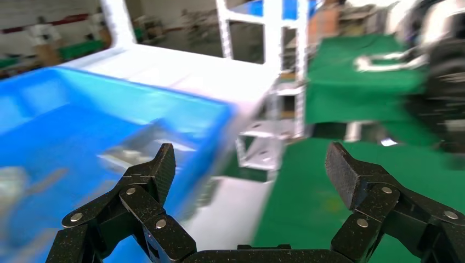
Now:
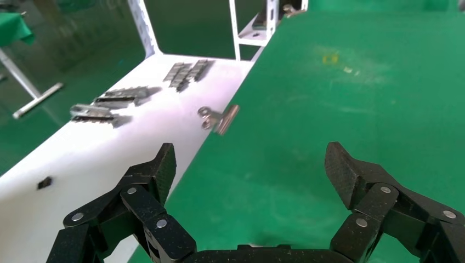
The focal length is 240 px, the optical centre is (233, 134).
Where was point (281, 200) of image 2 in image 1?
out of view
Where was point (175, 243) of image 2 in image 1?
on the gripper
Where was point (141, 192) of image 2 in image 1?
on the gripper
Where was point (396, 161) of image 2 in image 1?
out of view
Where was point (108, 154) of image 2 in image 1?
out of view
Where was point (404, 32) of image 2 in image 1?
[407, 177]
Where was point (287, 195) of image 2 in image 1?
out of view
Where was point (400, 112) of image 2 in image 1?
out of view
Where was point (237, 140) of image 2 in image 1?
out of view
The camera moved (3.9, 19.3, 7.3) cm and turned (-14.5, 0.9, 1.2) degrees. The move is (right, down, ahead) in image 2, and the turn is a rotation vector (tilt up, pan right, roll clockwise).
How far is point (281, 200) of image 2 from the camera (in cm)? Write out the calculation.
Same point in image 1: out of view, so can't triangulate
Depth ≈ 30.3 cm
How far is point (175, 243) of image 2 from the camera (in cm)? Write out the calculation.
Same point in image 1: it moves with the camera, so can't triangulate
Depth ≈ 7.9 cm
